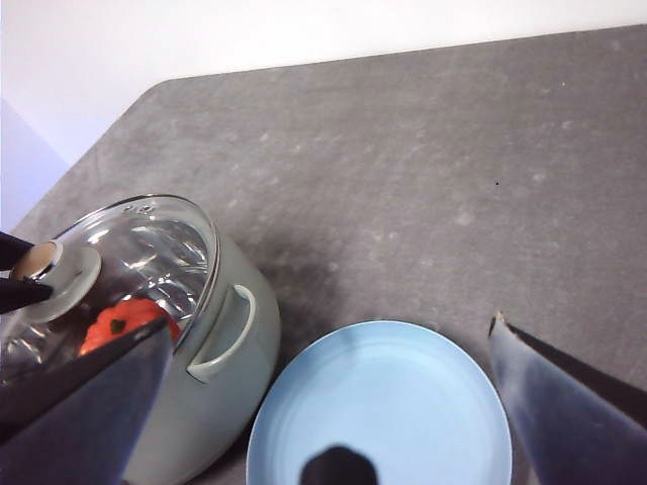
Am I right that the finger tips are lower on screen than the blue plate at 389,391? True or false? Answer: False.
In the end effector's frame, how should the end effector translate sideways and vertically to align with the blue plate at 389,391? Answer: Move 4.9 centimeters to the right and 18.4 centimeters down.
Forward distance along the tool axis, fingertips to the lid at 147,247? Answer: Estimated 31.6 centimeters.
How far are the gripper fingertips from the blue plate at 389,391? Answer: 27.3 centimeters away.
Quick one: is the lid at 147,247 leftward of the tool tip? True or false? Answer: True.
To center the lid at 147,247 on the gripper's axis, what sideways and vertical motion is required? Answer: To center the lid at 147,247 on the tool axis, the gripper moves 18.7 centimeters to the left and 10.2 centimeters down.
